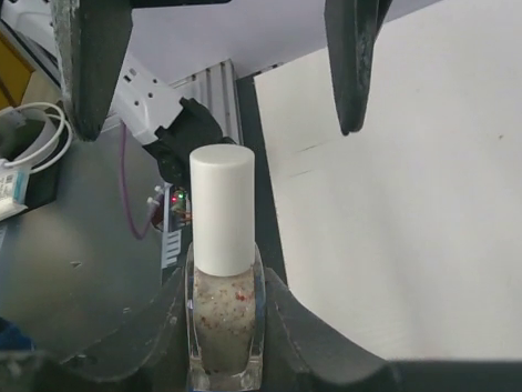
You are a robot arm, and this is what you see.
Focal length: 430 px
| gripper opening for the white cap near (221, 167) (cm) | 1.5 |
| physical length of the small polish bottle near (225, 297) (cm) | 6.6 |
| required jaw opening for the small polish bottle near (225, 297) (cm) | 2.1 |
| the white cap near (221, 167) longest visible dimension (cm) | 3.3 |
| point-to-point distance the small polish bottle near (225, 297)–the white cap near (221, 167) (cm) | 3.3 |
